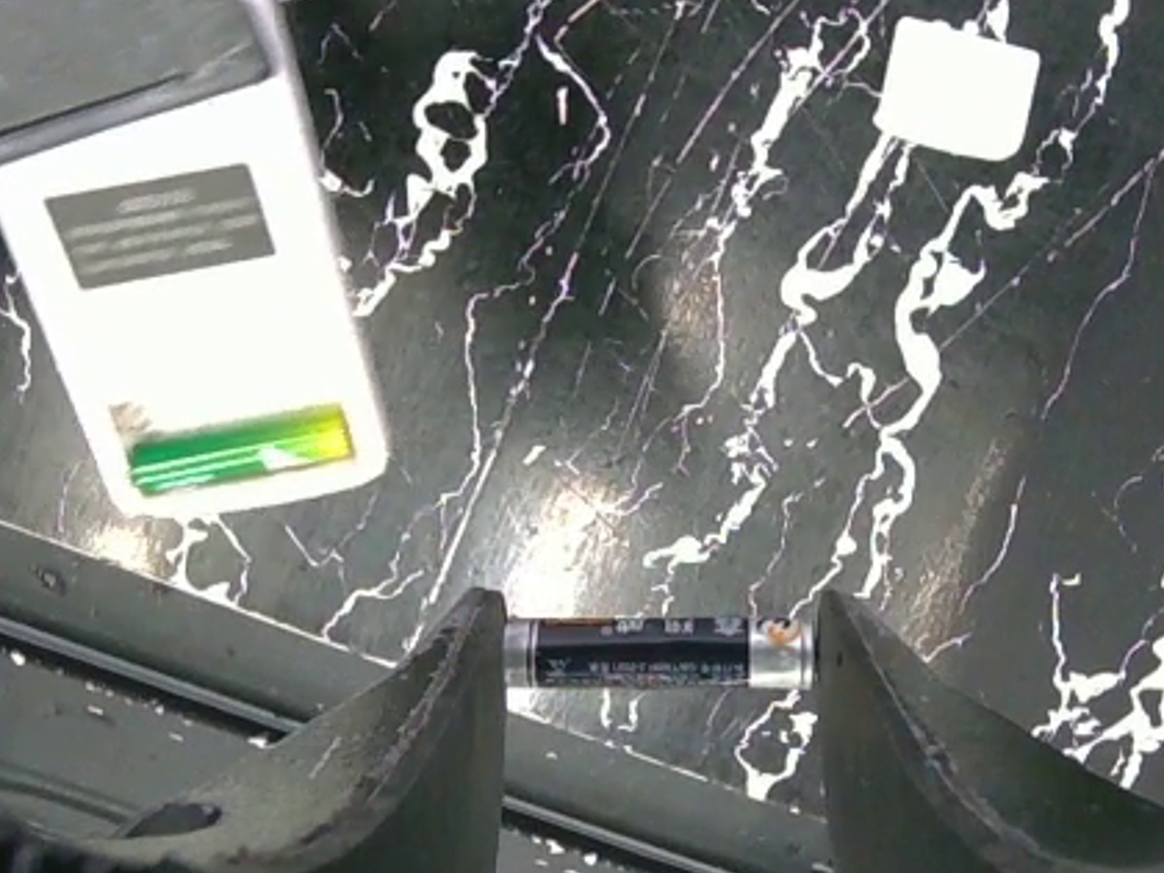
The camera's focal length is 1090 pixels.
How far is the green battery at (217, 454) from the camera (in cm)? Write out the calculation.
Real span ≈ 4.3 cm
Edge pixels: (132, 469), (348, 432)
Span in the image = √((348 − 132)² + (469 − 432)²) = 219 px
Depth = focal length × real span / span in the image = 1090 × 4.3 / 219 = 21.4 cm
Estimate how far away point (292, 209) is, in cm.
19.0
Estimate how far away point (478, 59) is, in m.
0.342
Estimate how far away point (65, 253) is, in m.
0.188
